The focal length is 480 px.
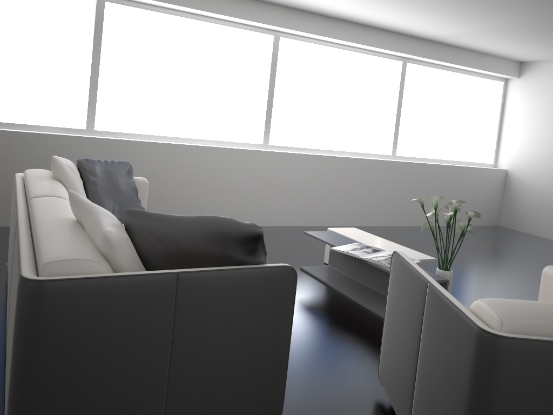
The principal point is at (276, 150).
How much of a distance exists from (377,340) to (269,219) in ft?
9.40

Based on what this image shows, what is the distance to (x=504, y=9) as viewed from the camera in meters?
4.58

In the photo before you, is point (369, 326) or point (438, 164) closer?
point (369, 326)

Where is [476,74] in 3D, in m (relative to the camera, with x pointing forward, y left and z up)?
(7.06, -2.97, 1.13)

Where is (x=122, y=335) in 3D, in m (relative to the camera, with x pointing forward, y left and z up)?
(1.46, 0.47, -0.57)

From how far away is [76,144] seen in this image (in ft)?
14.8

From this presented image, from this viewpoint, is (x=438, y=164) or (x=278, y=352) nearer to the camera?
(x=278, y=352)

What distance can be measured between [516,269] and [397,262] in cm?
329

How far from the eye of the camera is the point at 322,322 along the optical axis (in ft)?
9.50

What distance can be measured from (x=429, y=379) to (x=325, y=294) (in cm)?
181

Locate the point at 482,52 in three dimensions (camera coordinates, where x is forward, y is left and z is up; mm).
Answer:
(6706, -2905, 1385)

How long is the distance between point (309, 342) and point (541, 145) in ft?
18.5

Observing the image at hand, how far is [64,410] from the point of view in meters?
1.40

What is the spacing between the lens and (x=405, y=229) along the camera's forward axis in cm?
620

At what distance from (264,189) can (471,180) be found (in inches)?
131

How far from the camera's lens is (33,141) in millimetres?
4338

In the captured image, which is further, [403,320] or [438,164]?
[438,164]

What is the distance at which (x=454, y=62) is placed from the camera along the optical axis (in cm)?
656

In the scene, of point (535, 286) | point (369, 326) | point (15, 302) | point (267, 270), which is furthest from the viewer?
point (535, 286)

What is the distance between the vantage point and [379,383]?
2250 mm

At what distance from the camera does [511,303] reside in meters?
1.43

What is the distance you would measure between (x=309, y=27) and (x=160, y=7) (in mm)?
1692

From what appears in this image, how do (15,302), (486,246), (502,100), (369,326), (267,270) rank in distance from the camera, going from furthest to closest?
(502,100), (486,246), (369,326), (267,270), (15,302)
